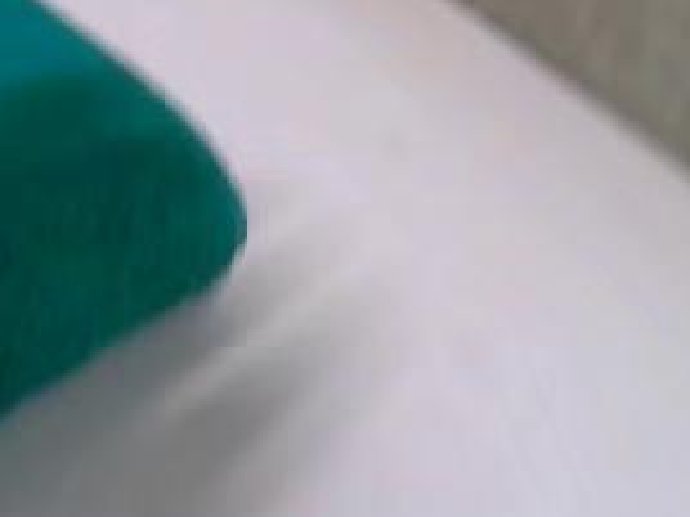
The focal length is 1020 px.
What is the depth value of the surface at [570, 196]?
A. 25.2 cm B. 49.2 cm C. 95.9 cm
B.
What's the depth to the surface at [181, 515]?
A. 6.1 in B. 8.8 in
B.
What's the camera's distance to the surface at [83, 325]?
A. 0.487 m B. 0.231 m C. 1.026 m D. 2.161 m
B.
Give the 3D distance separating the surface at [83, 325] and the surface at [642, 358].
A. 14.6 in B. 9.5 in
B.
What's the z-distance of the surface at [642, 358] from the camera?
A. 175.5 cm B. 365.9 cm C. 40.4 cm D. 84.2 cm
C.
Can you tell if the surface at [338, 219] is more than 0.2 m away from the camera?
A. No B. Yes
B.
